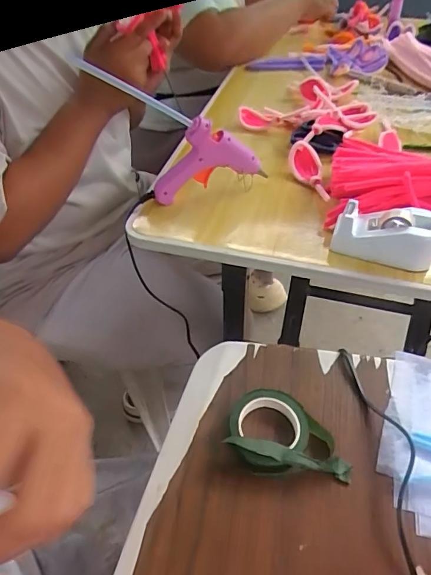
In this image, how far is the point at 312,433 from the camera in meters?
0.352

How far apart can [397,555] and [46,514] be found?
0.232m

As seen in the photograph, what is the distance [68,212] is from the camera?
66.2 cm

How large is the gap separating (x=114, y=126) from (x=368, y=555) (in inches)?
25.39

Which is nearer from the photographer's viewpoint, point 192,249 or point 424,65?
point 192,249

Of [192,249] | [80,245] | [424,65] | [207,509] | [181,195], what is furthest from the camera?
[424,65]

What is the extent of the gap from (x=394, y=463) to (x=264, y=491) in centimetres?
10.2

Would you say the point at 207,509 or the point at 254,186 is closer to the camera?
the point at 207,509

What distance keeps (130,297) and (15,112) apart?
0.311 metres

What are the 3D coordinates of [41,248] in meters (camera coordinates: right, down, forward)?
(-0.273, -0.061, 0.682)

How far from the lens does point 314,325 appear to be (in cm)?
65.9

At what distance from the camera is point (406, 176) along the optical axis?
0.463 metres

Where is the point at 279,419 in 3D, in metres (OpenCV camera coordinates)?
(0.053, 0.108, 0.357)

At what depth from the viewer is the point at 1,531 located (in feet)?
0.616

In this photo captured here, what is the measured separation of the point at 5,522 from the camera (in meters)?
0.189

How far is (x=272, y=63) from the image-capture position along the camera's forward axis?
2.748 feet

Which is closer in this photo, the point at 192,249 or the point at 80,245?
the point at 192,249

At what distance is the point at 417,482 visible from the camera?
0.318 metres

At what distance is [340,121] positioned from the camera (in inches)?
24.69

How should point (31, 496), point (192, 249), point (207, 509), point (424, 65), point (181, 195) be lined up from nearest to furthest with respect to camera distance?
point (31, 496) < point (207, 509) < point (192, 249) < point (181, 195) < point (424, 65)

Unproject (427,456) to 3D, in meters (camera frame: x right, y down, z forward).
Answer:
(0.161, 0.129, 0.331)

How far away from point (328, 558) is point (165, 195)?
0.395 m

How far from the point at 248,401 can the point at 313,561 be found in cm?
11.7
